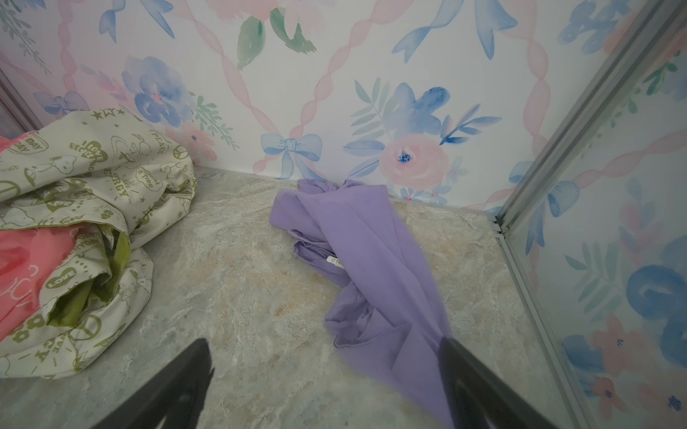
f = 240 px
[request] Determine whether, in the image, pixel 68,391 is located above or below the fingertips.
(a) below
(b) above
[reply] (a) below
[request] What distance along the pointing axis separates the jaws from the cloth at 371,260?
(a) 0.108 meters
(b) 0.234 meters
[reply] (b) 0.234 meters
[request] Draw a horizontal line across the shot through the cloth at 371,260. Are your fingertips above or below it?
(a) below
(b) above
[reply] (a) below
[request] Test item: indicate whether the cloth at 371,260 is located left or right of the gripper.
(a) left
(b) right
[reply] (b) right
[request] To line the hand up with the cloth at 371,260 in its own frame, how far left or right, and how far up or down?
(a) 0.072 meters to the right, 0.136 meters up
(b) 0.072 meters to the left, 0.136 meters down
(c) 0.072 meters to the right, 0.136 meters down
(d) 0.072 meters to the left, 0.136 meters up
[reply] (c) 0.072 meters to the right, 0.136 meters down
